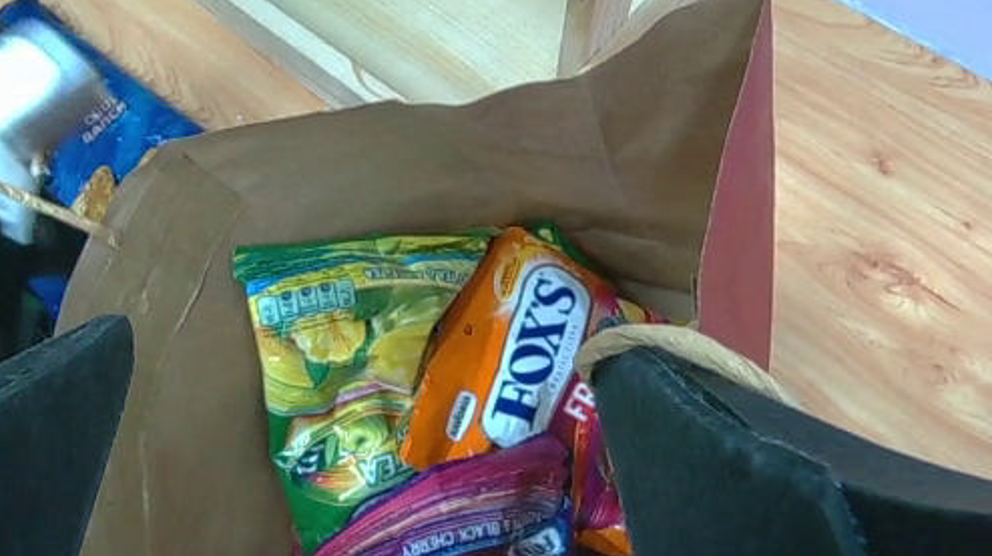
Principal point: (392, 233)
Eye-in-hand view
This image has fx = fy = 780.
Estimate where the green packet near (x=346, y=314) is relative to the camera in 3D, returning x, y, z in cm with axes x right, y down, z forward.
(-1.9, 3.4, 33.1)
